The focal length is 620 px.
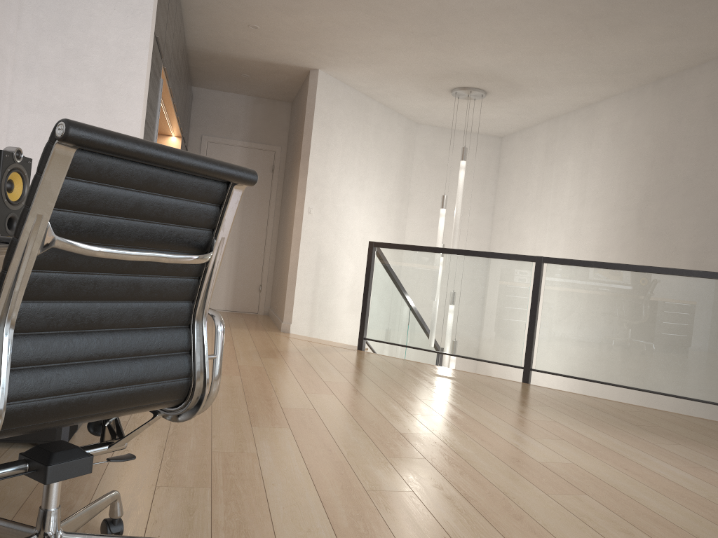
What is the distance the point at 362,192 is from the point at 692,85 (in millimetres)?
3492

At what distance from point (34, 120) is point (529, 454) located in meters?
2.85

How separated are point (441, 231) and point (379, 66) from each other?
5.79 feet

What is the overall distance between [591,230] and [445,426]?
3.76 metres

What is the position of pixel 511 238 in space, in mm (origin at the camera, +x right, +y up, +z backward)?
(1946, 389, -7936)

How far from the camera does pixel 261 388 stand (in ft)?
12.1

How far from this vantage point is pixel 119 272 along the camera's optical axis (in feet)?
4.01

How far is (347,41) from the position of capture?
5410mm

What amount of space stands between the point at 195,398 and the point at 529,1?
12.6 ft

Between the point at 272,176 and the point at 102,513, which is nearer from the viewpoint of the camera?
the point at 102,513

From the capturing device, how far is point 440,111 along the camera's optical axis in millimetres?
7435

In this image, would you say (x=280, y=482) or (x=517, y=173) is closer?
(x=280, y=482)

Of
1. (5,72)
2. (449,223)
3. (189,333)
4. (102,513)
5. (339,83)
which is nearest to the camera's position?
(189,333)

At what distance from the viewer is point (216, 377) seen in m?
1.46

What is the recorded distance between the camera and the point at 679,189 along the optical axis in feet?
16.9

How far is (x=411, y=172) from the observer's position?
821 cm

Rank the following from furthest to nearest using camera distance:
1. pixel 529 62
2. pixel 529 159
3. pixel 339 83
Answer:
pixel 529 159, pixel 339 83, pixel 529 62

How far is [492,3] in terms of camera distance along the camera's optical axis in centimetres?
434

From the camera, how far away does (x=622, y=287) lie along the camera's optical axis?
456 centimetres

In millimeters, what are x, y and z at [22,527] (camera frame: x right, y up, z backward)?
(-730, -562, -1350)

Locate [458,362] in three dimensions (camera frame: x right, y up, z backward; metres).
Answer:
(1.36, -1.28, -8.49)

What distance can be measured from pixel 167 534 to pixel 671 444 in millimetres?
2802

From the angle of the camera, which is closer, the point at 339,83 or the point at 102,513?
the point at 102,513
